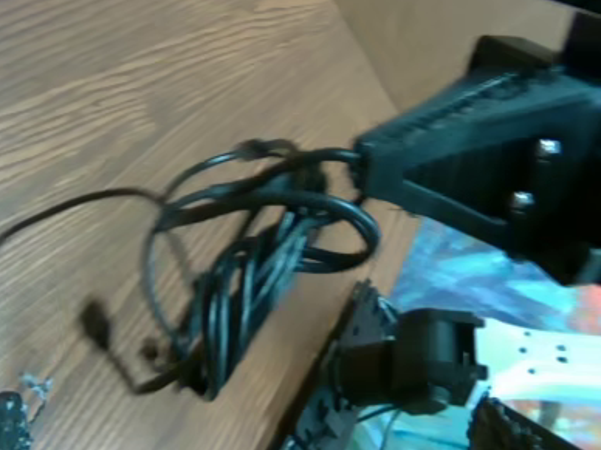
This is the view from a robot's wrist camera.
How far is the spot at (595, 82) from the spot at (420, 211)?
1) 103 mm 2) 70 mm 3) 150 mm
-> 2
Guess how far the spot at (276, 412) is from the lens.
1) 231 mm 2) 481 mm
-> 2
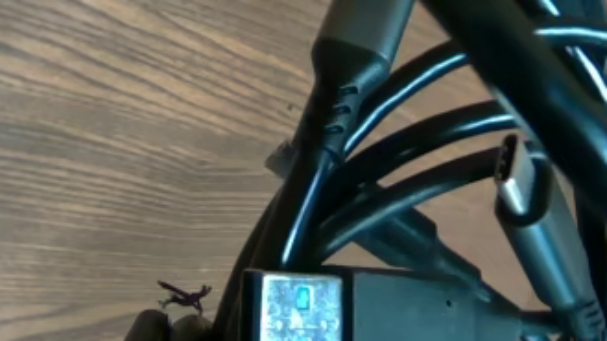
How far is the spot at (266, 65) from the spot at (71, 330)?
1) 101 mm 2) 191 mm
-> 2
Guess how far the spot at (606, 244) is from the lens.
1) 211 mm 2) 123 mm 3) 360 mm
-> 2
